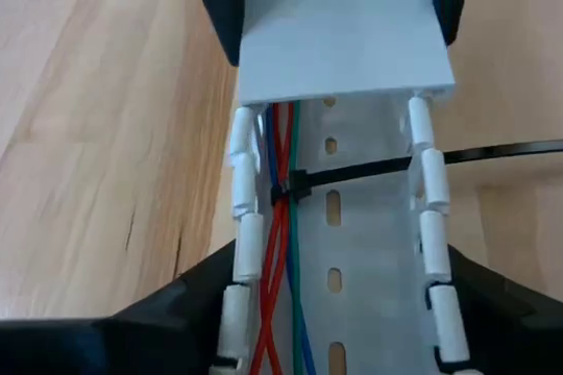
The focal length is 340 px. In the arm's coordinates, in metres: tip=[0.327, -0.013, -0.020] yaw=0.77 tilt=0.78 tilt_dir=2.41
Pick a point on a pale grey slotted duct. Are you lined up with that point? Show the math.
Pale grey slotted duct: pixel (365, 240)
Spot straight below the gripper: (331, 253)
Error right in the image ≈ 0.012 m
Error up in the image ≈ 0.005 m
Image right, in the arm's axes = (cos(yaw), sin(yaw)) = (cos(0.77), sin(0.77)) = (0.718, 0.696)
Image up, in the arm's axes = (-sin(yaw), cos(yaw)) = (-0.696, 0.718)
Move = error right × image right + error up × image up = 0.012 × (0.718, 0.696) + 0.005 × (-0.696, 0.718) = (0.005, 0.012) m
Goal = tip + move = (0.327, -0.013) + (0.005, 0.012) = (0.332, -0.001) m
Length of the move = √(0.005² + 0.012²) = 0.013 m
Lined up (within 0.02 m)? 0.013 < 0.02, so yes
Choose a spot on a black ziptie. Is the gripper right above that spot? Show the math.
Black ziptie: pixel (380, 166)
Spot straight below the gripper: (331, 253)
Error right in the image ≈ 0.019 m
Error up in the image ≈ 0.029 m
Image right, in the arm's axes = (cos(yaw), sin(yaw)) = (cos(0.77), sin(0.77)) = (0.718, 0.696)
Image up, in the arm's axes = (-sin(yaw), cos(yaw)) = (-0.696, 0.718)
Move = error right × image right + error up × image up = 0.019 × (0.718, 0.696) + 0.029 × (-0.696, 0.718) = (-0.007, 0.034) m
Goal = tip + move = (0.327, -0.013) + (-0.007, 0.034) = (0.320, 0.021) m
Length of the move = √((-0.007)² + 0.034²) = 0.035 m
Lined up (within 0.02 m)? 0.035 ≥ 0.02, so no
